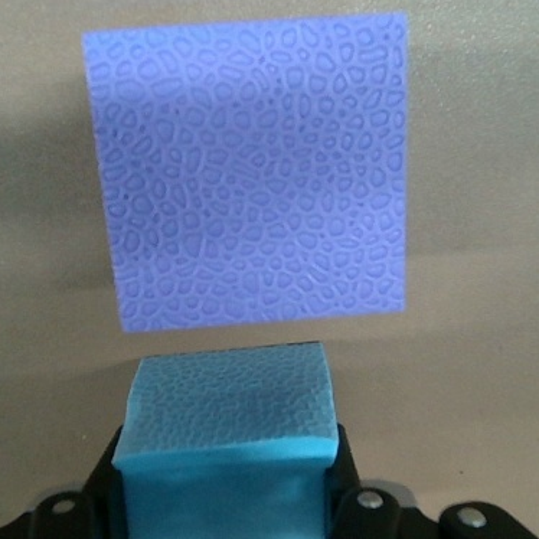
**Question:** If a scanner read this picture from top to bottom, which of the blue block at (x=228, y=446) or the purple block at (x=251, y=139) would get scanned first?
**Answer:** the purple block

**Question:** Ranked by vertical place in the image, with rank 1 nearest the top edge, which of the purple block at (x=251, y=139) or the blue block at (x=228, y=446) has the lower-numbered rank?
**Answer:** the purple block

